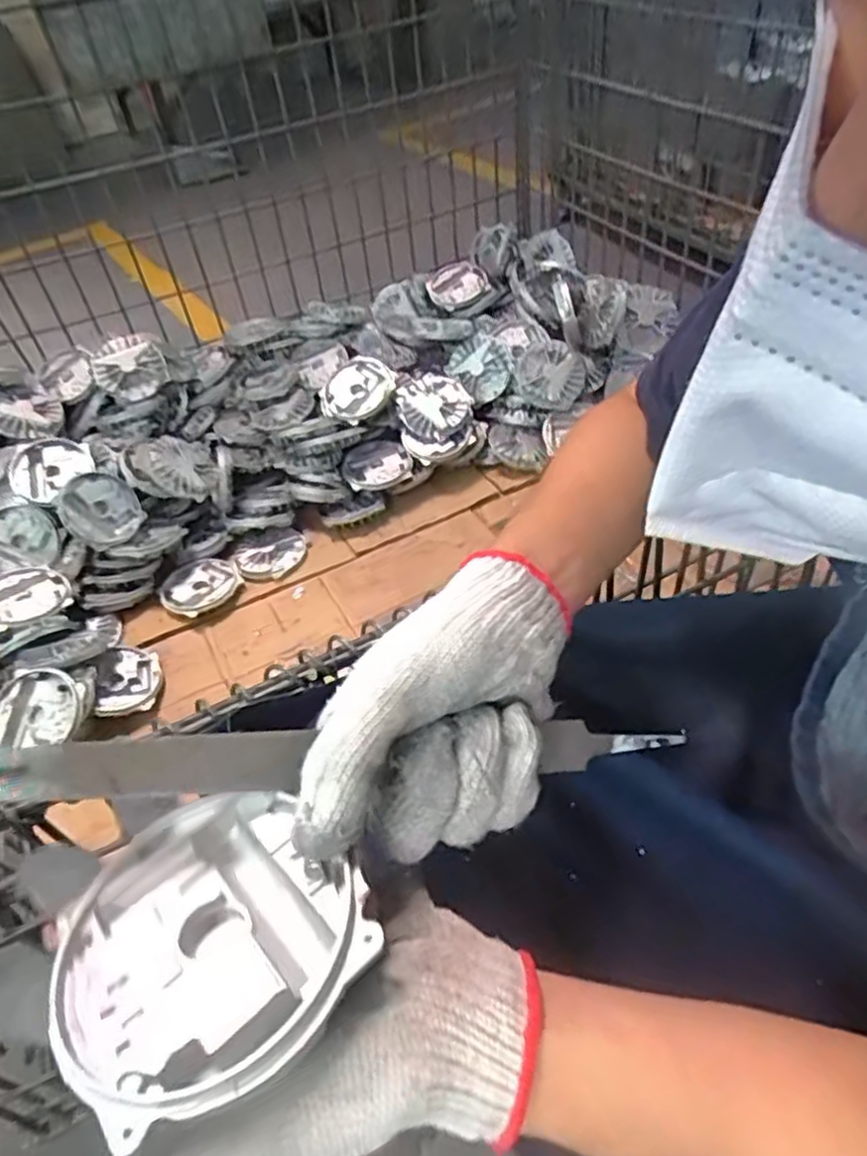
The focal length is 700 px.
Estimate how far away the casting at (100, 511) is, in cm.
102.1
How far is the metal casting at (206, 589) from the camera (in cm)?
102.1
